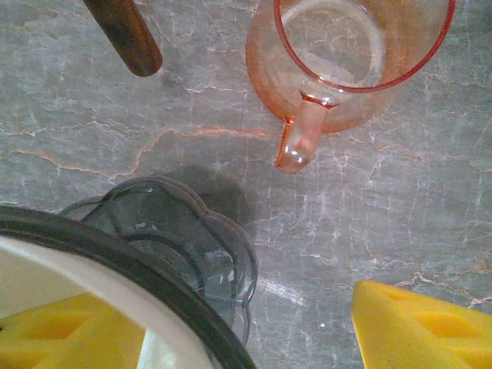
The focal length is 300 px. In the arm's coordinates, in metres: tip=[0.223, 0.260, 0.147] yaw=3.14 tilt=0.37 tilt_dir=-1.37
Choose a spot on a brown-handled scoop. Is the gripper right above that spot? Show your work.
Brown-handled scoop: at (118, 17)
Where the gripper would land: (263, 212)
Offset right in the picture ~ -0.067 m
Offset up in the picture ~ 0.110 m
Picture right, in the arm's axes = (cos(yaw), sin(yaw)) = (cos(3.14), sin(3.14)) = (-1.000, 0.002)
Picture up, in the arm's axes = (-sin(yaw), cos(yaw)) = (-0.002, -1.000)
Move = offset right * picture right + offset up * picture up = -0.067 * (-1.000, 0.002) + 0.110 * (-0.002, -1.000) = (0.067, -0.110) m
Goal = tip + move = (0.223, 0.260) + (0.067, -0.110) = (0.290, 0.150) m
Length of the move = sqrt(0.067**2 + (-0.110)**2) = 0.129 m
Lined up (within 0.02 m)? 0.129 >= 0.02, so no
